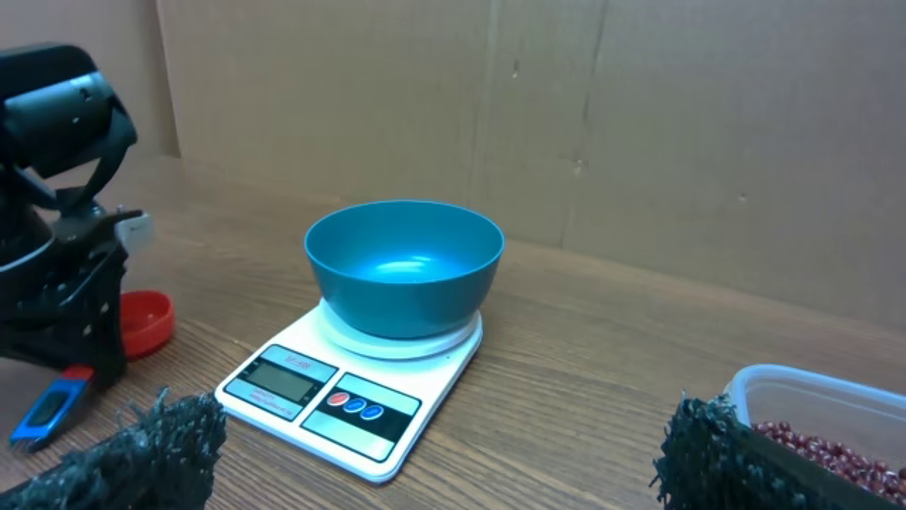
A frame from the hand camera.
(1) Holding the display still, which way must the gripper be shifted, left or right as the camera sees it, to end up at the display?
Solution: Left
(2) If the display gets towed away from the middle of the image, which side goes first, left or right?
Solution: Left
